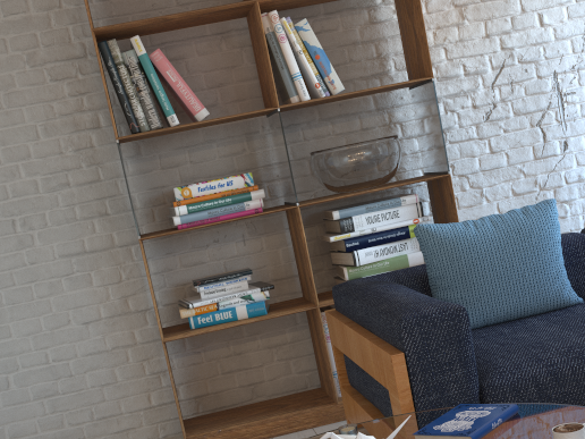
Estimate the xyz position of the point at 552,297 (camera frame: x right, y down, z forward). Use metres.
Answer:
(0.91, 0.27, 3.43)

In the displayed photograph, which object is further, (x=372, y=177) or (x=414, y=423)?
(x=372, y=177)

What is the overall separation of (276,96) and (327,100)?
26cm

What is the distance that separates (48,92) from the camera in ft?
14.2

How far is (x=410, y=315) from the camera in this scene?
9.00 ft

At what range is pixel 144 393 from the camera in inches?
174

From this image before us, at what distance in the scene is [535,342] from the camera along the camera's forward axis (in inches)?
119

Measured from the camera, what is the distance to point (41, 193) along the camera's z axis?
4322 mm

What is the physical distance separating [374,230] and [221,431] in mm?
1057

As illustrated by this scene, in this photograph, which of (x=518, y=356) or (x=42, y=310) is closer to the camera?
(x=518, y=356)

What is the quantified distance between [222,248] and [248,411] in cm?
73

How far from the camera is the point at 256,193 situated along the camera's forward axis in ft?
13.5

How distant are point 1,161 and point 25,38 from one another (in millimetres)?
529

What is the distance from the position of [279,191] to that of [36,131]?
108 cm

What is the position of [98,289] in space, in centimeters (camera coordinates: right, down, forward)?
(-86, 31, 437)

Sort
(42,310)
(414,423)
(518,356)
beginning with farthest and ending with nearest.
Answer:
1. (42,310)
2. (518,356)
3. (414,423)

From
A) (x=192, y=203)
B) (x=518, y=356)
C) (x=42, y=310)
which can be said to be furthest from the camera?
(x=42, y=310)

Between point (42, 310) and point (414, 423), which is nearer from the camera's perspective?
point (414, 423)

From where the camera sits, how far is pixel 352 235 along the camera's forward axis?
4160 mm

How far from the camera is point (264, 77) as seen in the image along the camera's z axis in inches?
165

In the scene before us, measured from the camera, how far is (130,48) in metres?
4.36

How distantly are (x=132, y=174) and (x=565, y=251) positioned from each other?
1.89m

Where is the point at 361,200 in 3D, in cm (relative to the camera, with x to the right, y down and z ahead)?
(31, -8, 453)
